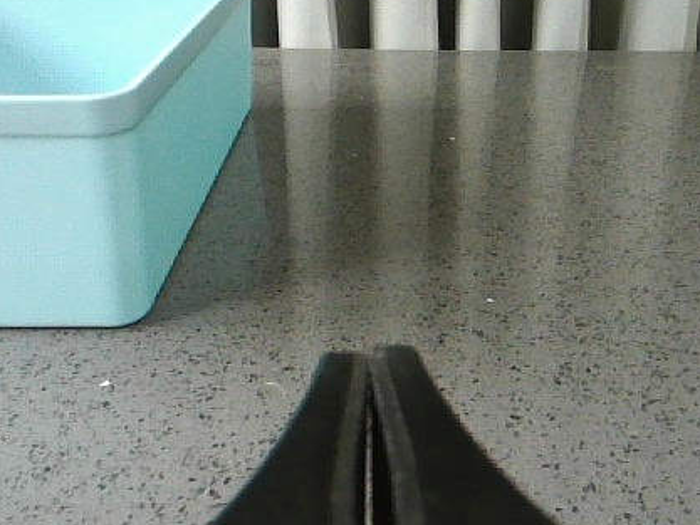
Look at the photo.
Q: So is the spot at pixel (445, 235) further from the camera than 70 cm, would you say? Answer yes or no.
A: no
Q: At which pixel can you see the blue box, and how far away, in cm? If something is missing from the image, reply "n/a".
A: (37, 148), 31.5 cm
